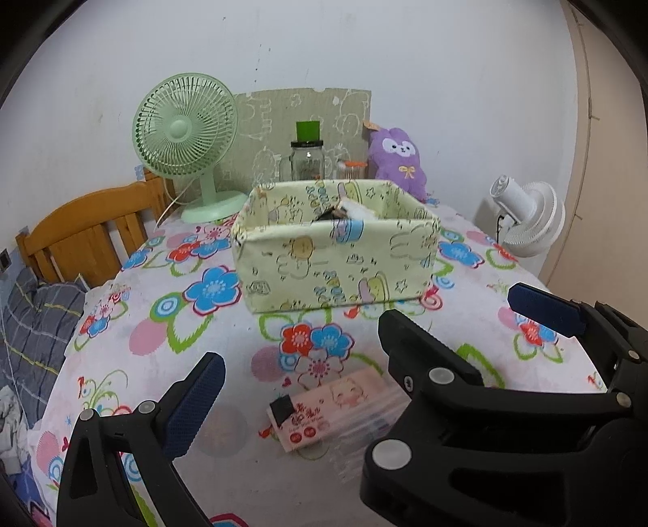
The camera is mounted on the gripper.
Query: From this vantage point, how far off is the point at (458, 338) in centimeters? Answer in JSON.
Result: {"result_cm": 22.5}
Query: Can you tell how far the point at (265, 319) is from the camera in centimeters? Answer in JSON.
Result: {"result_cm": 25.4}
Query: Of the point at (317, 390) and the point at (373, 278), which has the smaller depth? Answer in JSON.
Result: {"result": "point at (317, 390)"}
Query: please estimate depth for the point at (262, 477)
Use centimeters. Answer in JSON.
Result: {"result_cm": 12.8}
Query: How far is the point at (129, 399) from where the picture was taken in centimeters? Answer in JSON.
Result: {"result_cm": 16.1}
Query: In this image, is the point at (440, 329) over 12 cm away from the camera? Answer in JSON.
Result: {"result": true}
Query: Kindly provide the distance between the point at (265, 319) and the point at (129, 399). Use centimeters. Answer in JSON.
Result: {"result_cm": 16.9}
